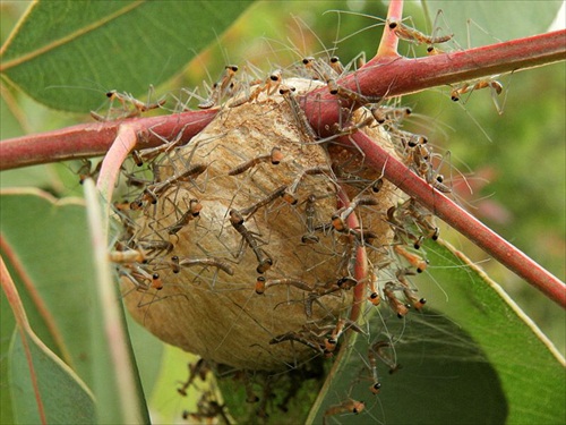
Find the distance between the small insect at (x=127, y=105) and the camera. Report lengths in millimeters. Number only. 177
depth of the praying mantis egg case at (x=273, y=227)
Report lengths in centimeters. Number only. 16.0
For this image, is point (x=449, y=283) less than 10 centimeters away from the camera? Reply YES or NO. NO
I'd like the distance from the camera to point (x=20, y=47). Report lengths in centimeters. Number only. 19.5
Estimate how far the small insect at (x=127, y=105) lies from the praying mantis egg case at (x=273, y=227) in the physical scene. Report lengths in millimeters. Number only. 30
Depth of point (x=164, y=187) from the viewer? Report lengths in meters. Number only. 0.158
